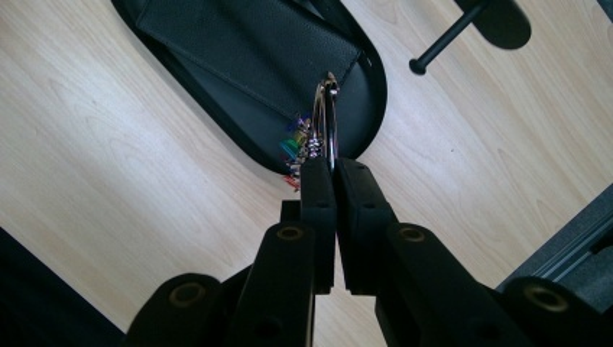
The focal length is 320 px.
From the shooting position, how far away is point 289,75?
29.2 cm

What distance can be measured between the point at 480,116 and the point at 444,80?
0.183ft

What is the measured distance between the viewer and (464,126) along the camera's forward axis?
0.333m

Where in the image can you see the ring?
[327, 123]

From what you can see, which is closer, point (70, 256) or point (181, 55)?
point (181, 55)

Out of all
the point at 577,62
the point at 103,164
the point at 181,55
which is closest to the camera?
the point at 181,55

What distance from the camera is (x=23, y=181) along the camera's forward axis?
306 millimetres

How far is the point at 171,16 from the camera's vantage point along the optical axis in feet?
0.911

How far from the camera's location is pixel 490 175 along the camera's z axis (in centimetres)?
34.1

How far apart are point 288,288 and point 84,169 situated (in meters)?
0.333

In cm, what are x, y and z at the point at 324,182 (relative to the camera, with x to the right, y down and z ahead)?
(0.6, 0.3, 9.3)

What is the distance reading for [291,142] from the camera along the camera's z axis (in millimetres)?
315

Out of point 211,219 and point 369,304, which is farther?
point 369,304

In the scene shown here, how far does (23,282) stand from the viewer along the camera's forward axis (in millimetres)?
335

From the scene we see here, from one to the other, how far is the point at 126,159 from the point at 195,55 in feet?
0.409

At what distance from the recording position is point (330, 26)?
0.288 m

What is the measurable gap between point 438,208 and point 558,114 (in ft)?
0.544

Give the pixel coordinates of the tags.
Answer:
(294, 145)

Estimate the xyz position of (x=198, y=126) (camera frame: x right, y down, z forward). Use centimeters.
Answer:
(-10.6, -4.6, 31.2)
